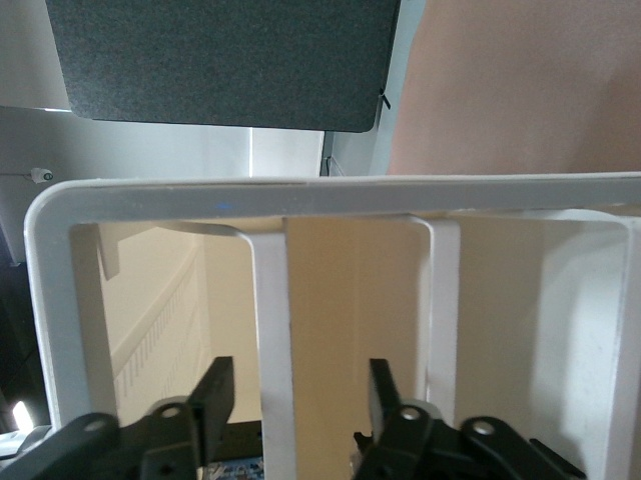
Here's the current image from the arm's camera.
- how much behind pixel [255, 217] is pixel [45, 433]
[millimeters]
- approximately 464 mm
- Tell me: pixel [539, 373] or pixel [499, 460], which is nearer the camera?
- pixel [499, 460]
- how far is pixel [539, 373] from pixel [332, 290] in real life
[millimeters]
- approximately 111 mm
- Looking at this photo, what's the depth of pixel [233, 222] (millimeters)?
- approximately 132 mm
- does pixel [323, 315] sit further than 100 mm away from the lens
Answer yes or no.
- yes
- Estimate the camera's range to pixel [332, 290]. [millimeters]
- approximately 194 mm
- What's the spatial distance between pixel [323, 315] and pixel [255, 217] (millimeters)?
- approximately 88 mm
